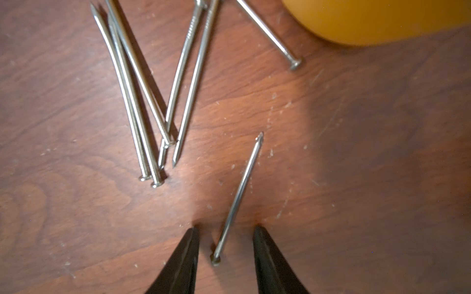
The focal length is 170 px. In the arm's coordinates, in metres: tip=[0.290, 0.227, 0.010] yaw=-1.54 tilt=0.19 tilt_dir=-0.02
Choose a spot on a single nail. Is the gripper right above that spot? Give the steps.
Single nail: at (239, 196)
Where the gripper would land: (228, 238)
Error right in the image ≈ 0.005 m
Error up in the image ≈ 0.026 m
Image right, in the arm's axes = (cos(yaw), sin(yaw)) = (cos(-1.54), sin(-1.54)) = (0.031, -1.000)
Image up, in the arm's axes = (-sin(yaw), cos(yaw)) = (1.000, 0.031)
Move = error right · image right + error up · image up = 0.005 · (0.031, -1.000) + 0.026 · (1.000, 0.031) = (0.026, -0.004) m
Goal = tip + move = (0.290, 0.227) + (0.026, -0.004) = (0.316, 0.223) m
Distance to move = √(0.026² + (-0.004)²) = 0.026 m
Lined up (within 0.02 m)? 0.026 ≥ 0.02, so no
